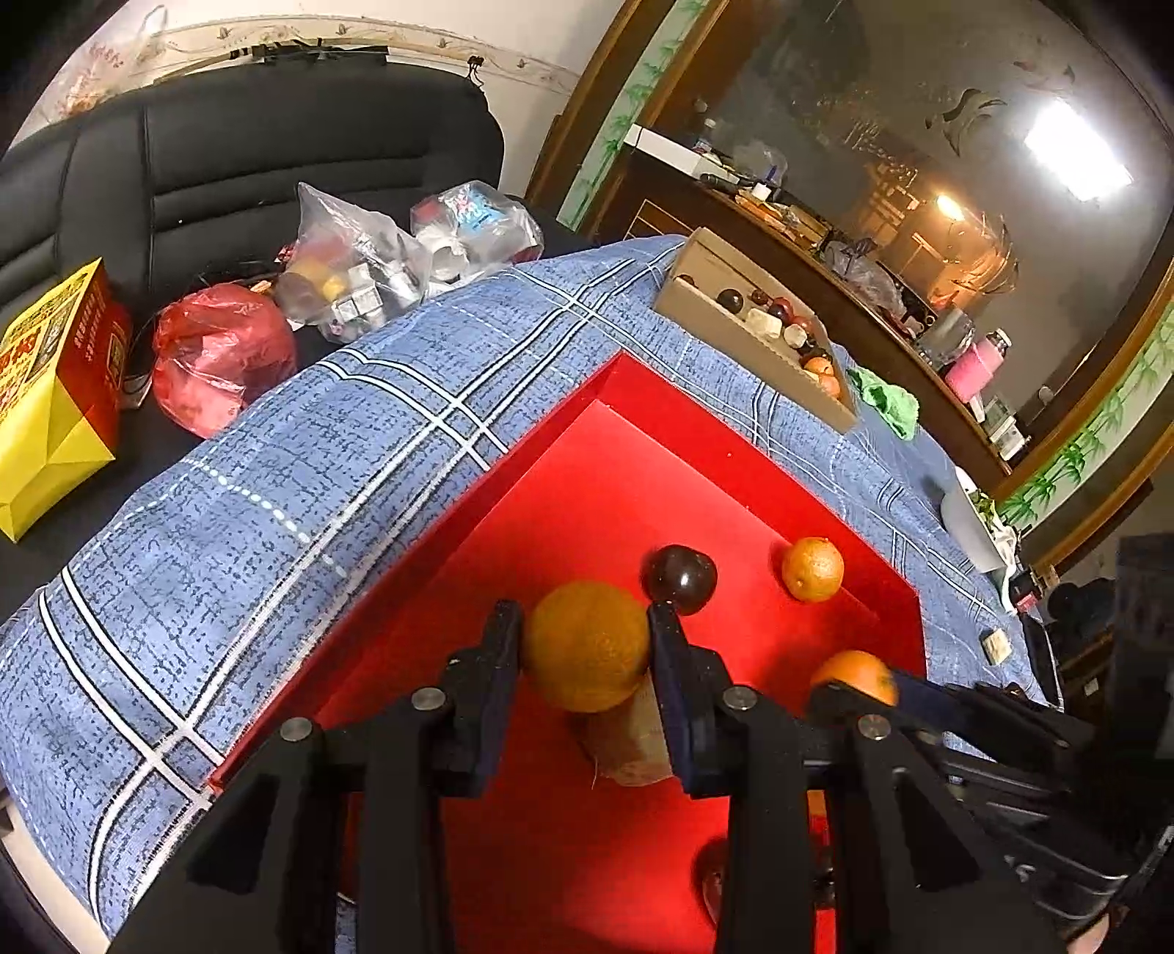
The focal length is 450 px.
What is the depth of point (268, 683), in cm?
9.1
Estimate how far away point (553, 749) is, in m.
0.122
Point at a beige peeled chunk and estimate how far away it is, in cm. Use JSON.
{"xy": [632, 742], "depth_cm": 10.7}
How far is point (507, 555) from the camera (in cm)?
15.8
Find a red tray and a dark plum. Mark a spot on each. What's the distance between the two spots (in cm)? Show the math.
Red tray: pixel (698, 426), depth ≈ 22.5 cm
Dark plum: pixel (679, 580), depth ≈ 16.2 cm
Offset in the image plane ≈ 7.0 cm
Depth offset = 22.5 - 16.2 = 6.3 cm
Straight-line distance = √(offset in the image plane² + depth offset²) = √(7.0² + 6.3²) = 9.4 cm
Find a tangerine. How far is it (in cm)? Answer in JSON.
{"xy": [813, 569], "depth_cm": 19.6}
